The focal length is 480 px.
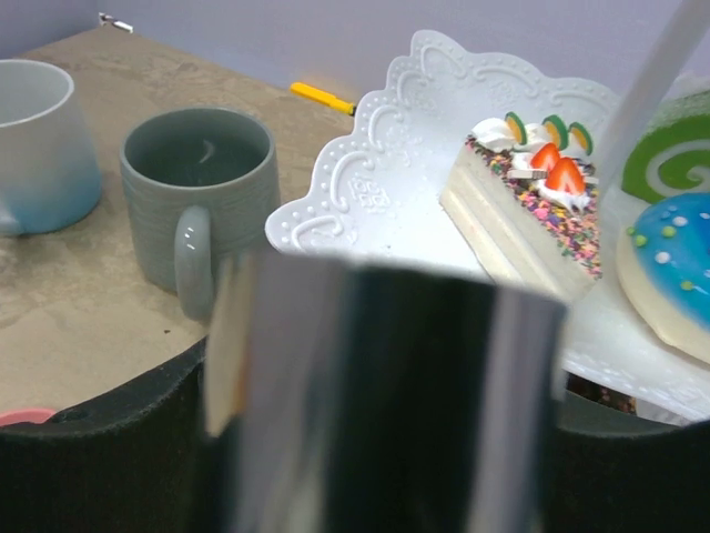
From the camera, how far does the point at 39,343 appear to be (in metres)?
0.27

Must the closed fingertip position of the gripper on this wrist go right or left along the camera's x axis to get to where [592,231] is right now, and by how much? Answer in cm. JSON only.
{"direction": "right", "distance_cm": 7.4}

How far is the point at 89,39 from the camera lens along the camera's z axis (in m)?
0.55

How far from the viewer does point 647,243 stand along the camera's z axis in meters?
0.16

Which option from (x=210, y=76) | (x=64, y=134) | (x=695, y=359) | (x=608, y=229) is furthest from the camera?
(x=210, y=76)

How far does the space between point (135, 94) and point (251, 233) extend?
285mm

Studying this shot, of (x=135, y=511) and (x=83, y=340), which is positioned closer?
(x=135, y=511)

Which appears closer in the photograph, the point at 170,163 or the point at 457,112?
the point at 457,112

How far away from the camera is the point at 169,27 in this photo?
585 millimetres

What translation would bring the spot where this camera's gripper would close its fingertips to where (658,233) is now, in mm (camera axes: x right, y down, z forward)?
(105, -29, 11)

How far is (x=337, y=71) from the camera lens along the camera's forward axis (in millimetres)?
513

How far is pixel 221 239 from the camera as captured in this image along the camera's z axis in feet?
0.90

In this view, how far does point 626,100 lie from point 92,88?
486 mm

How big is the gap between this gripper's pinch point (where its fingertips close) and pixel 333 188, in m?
0.05

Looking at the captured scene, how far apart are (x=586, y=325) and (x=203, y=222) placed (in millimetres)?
188

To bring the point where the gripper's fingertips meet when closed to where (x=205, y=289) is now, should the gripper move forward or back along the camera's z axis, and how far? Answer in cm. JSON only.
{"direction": "forward", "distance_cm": 10.8}

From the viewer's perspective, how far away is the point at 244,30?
0.54 meters

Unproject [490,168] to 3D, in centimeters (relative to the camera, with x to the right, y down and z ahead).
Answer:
(4.4, -3.2, 16.0)

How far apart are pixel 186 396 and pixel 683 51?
0.18 metres

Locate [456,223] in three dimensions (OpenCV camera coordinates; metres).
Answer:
(0.037, -0.016, 0.180)

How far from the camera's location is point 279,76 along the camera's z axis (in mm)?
547

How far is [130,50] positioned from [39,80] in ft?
0.81

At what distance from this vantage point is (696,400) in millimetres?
137

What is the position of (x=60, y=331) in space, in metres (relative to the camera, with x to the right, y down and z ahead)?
(-0.176, 0.039, 0.281)

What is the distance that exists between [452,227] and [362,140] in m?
0.05

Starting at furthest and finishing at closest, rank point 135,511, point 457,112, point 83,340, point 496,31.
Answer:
point 496,31, point 83,340, point 457,112, point 135,511
